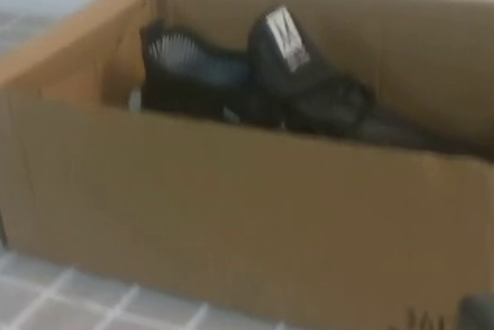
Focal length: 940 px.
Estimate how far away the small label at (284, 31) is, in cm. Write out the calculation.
True span: about 3.9 cm
Opposite edges: (275, 12), (301, 65)
Apparent span = sqrt((301 - 275)^2 + (65 - 12)^2) = 59 px
Depth = focal length * true span / apparent span = 940 * 3.9 / 59 = 62.1 cm
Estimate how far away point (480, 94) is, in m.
0.615
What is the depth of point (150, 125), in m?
0.497
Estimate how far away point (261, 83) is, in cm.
60.9
